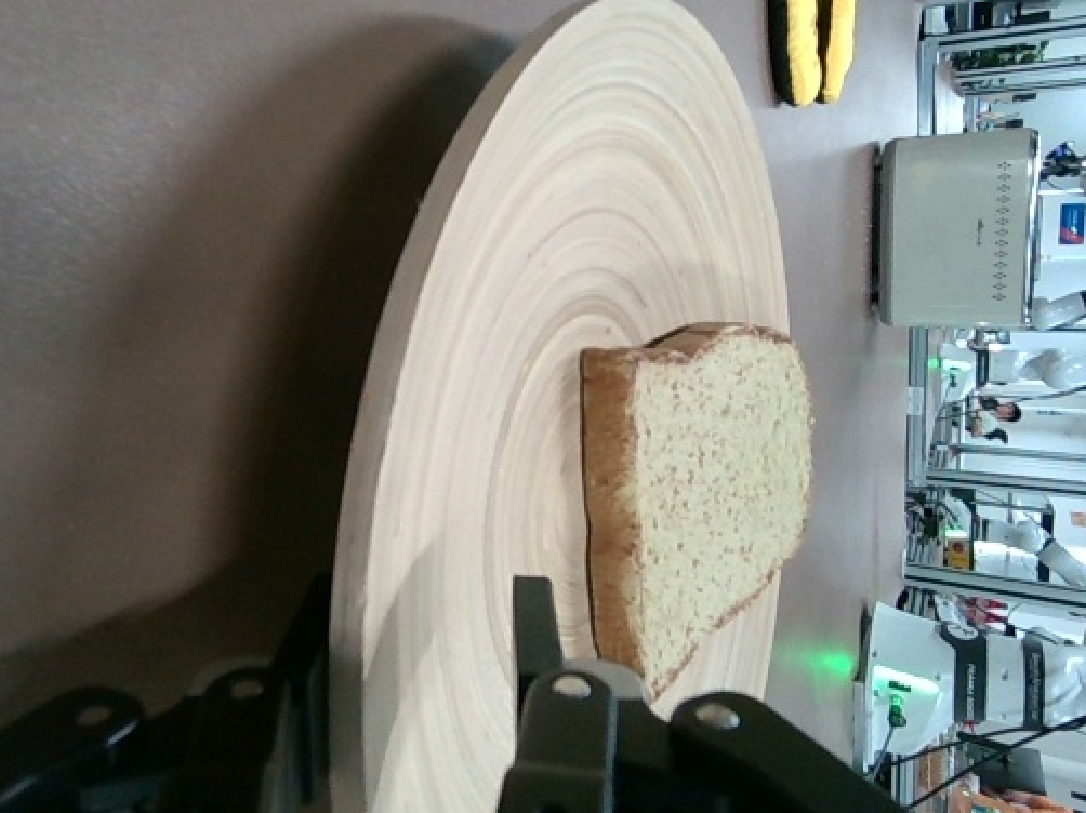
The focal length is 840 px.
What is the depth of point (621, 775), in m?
0.11
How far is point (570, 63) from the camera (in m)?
0.19
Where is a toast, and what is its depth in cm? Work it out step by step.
Location: (706, 485)
Edge pixels: (692, 324), (705, 639)
Size in pixels = √((705 - 692)² + (639 - 324)²) = 315 px
Real size ≈ 11.4 cm
Distance = focal length × real size / size in pixels = 840 × 11.4 / 315 = 30.4 cm
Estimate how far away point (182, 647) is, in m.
0.16
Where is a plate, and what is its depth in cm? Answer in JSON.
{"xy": [522, 355], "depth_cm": 22.7}
